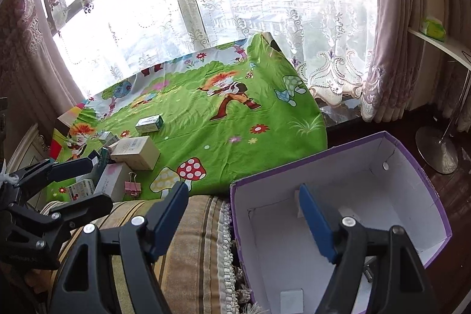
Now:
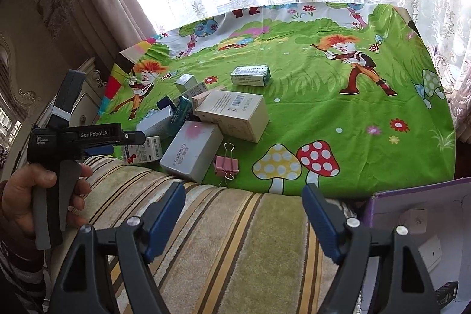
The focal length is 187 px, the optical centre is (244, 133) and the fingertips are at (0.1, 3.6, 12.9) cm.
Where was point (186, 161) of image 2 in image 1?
[107, 190]
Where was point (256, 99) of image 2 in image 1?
[145, 138]
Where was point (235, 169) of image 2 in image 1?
[138, 189]
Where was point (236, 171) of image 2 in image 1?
[139, 190]
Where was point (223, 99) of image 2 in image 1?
[126, 143]
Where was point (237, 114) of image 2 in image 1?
[133, 151]
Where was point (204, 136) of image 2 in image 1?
[117, 171]
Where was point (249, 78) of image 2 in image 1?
[147, 126]
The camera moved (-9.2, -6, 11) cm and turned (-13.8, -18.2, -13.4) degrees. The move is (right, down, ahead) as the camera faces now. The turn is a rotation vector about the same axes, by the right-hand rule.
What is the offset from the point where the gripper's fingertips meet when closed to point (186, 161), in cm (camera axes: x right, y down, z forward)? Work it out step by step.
Match in image 1: (107, 190)
Lens distortion: too large to triangulate
Depth by eye ≈ 24.9 cm
Right of the camera ≈ -8.1 cm
Down from the camera ≈ 3.9 cm
From the fingertips = (right, down, depth) - fingertips = (-8.1, 3.9, 24.9) - (0.1, 3.6, 12.9) = (-8.2, 0.3, 12.0) cm
Would the fingertips close on that exact spot? no
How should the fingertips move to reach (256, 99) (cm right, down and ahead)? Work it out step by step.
Match in image 1: (145, 138)
Lens distortion: too large to triangulate
Depth by eye ≈ 26.0 cm
Right of the camera ≈ 1.8 cm
Down from the camera ≈ -4.9 cm
From the fingertips = (right, down, depth) - fingertips = (1.8, -4.9, 26.0) - (0.1, 3.6, 12.9) = (1.7, -8.5, 13.1) cm
Would the fingertips close on that exact spot? no
